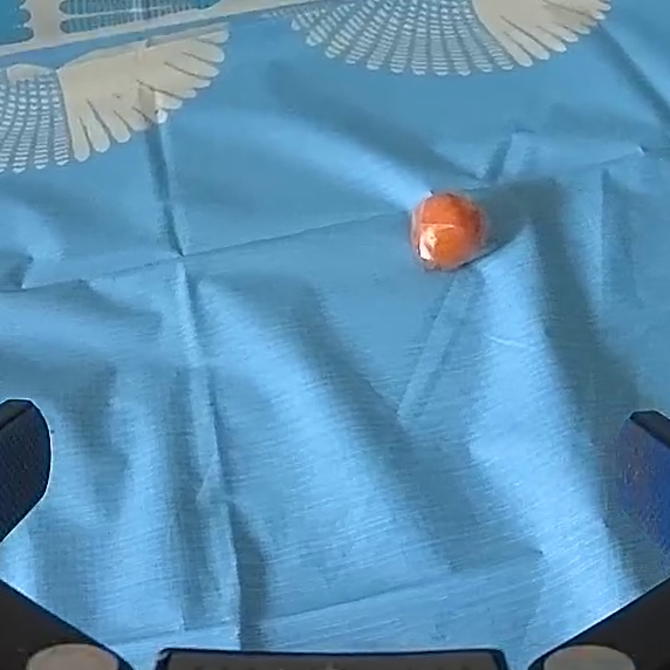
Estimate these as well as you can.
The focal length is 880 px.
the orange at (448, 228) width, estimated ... 39 mm
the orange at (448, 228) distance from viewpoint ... 441 mm
